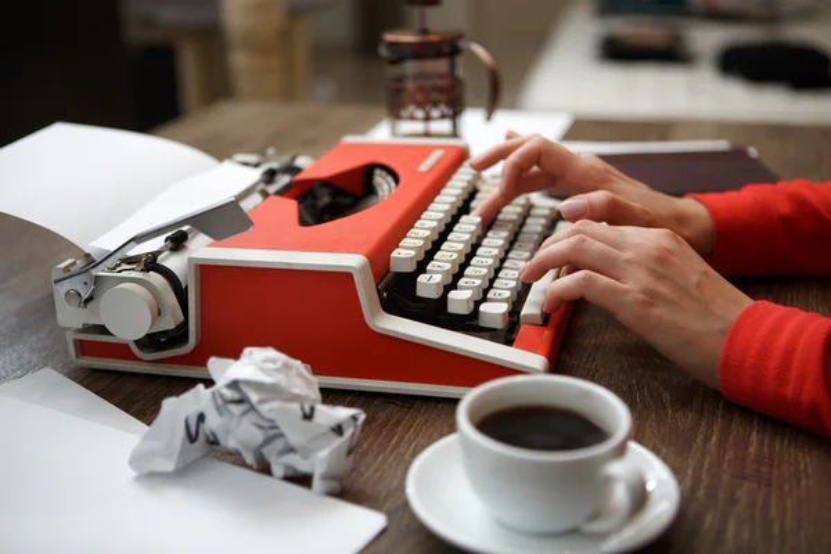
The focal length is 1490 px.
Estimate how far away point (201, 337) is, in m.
0.84
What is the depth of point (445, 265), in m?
0.86
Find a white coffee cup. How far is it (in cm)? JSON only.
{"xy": [551, 471], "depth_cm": 64.8}
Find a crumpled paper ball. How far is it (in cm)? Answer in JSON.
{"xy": [255, 423], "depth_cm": 73.6}
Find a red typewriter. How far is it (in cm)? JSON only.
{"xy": [340, 279], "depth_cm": 81.6}
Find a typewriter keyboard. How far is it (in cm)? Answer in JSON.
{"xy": [471, 262], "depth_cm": 88.4}
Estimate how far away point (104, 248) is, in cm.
84.6
